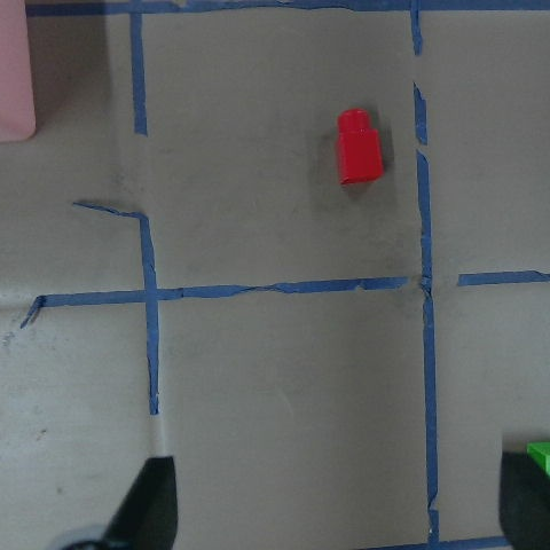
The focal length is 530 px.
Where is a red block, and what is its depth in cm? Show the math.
Location: (358, 143)
Endpoints: (354, 109), (362, 182)
Apparent span = √((362 - 354)² + (182 - 109)²) = 73 px
Actual span ≈ 6.1 cm
Distance = focal length × actual span / apparent span = 530 × 6.1 / 73 = 44.3 cm
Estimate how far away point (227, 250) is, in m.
0.454
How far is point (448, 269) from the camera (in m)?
0.471
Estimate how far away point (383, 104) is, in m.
0.459
